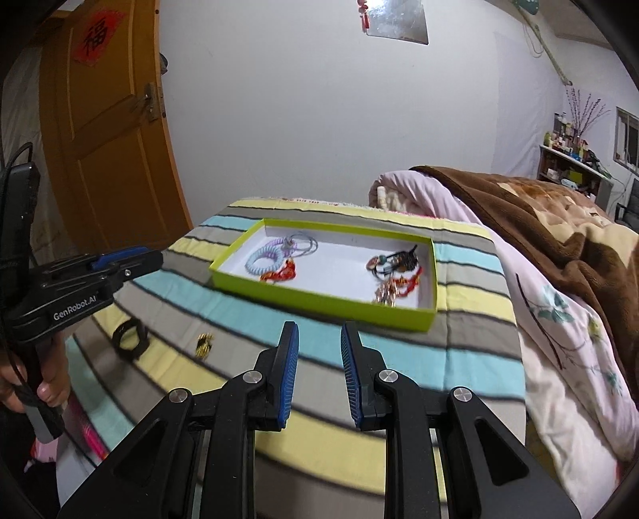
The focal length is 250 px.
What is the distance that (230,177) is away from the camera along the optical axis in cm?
125.3

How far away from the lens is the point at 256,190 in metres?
1.320

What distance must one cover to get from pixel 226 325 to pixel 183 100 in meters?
1.314

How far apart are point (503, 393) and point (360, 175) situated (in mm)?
1356

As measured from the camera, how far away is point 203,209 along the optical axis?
133.8 cm

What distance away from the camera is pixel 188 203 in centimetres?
129.6

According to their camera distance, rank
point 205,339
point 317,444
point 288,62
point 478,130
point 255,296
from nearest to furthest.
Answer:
point 317,444
point 205,339
point 255,296
point 288,62
point 478,130

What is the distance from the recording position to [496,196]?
0.544 meters

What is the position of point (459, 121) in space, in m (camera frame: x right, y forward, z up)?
(0.906, 1.175, 0.934)

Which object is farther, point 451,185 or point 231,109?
point 231,109

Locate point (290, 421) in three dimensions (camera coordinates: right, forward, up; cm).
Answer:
(-2.2, 17.5, -12.7)

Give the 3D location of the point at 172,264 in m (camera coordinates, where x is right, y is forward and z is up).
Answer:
(-0.249, 0.370, 0.005)

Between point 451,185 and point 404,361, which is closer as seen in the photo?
point 404,361

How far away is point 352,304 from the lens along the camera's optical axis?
243 mm

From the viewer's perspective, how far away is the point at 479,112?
1.130m

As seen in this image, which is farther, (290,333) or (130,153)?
(130,153)

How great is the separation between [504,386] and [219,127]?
1431 millimetres

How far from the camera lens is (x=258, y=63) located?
892 millimetres

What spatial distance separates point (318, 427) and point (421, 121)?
5.039 feet

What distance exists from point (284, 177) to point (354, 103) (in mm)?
573

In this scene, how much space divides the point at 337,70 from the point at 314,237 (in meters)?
1.136

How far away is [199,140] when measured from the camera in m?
1.093

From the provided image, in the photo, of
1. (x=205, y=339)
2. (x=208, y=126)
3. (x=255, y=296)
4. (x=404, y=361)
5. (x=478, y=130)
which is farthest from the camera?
(x=478, y=130)
